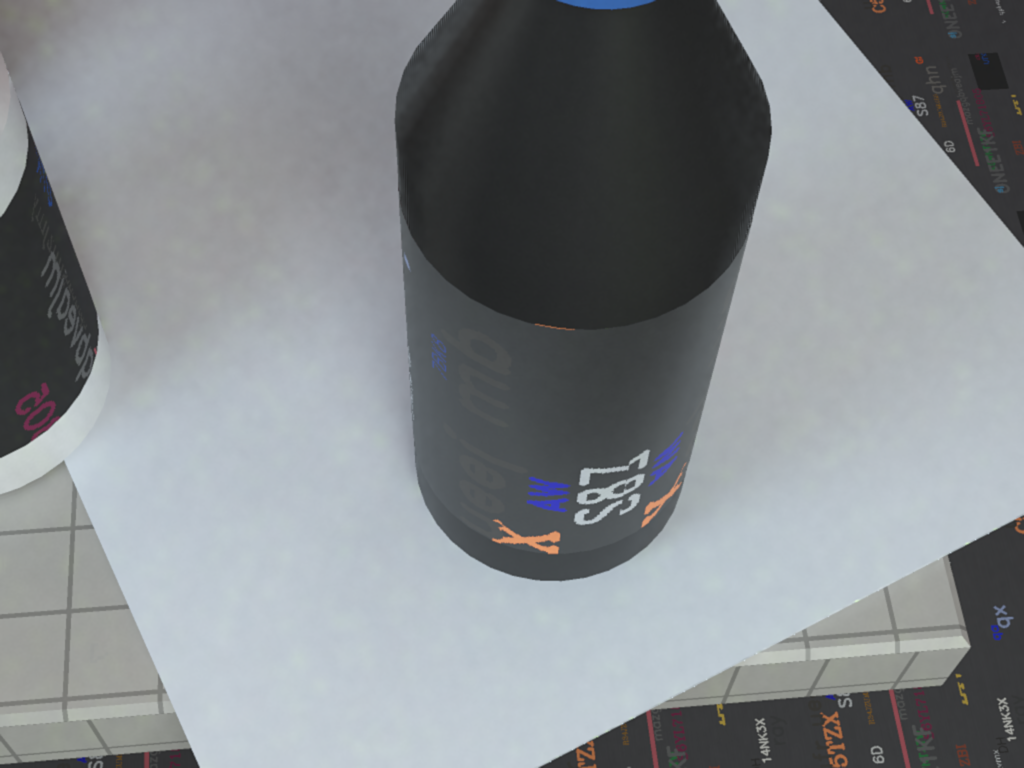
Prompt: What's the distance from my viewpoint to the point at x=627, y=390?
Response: Depth: 0.283 m.

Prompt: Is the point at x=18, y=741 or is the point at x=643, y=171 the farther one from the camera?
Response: I'd go with the point at x=18, y=741.

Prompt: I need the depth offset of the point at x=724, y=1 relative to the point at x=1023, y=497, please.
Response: The point at x=724, y=1 is 0.074 m farther back.

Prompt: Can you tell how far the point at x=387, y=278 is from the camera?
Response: That's 0.392 m.

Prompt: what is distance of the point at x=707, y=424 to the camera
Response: I'd estimate 0.373 m.

